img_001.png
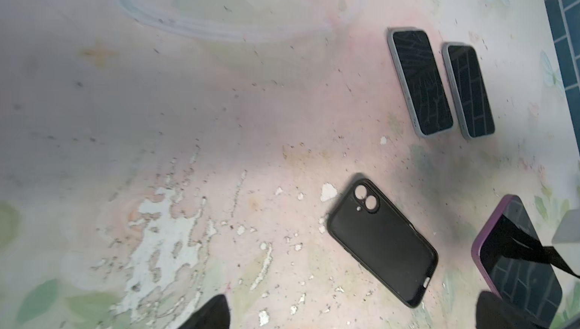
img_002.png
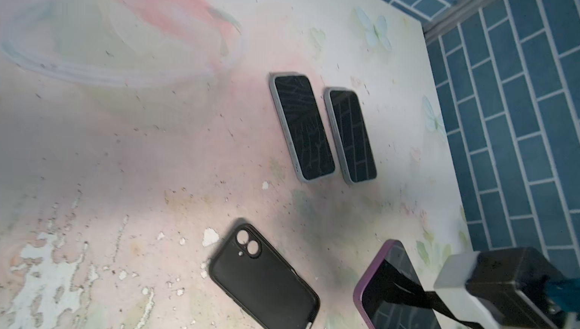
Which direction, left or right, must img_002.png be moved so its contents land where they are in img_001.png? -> right
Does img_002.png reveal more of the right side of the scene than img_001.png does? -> yes
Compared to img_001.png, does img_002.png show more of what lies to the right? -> yes
